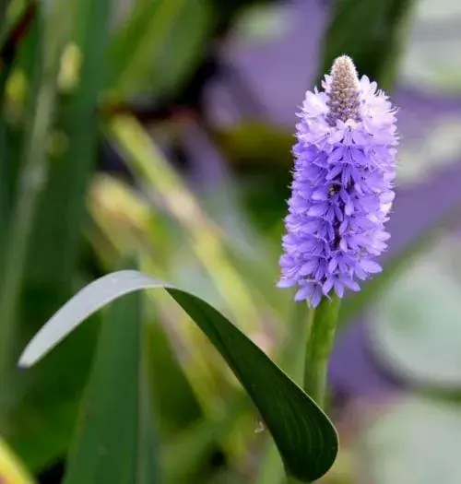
Given 40 inches, is the green flower stem located at (x=318, y=351) nearer the camera than that?
Answer:
Yes.
Find out if point (x=129, y=394) is farther than 17 inches from the camera
Answer:
Yes.
Looking at this photo, what's the depth of the light green leaf located at (x=238, y=351)? Use inches.
Answer:
19.4 inches.
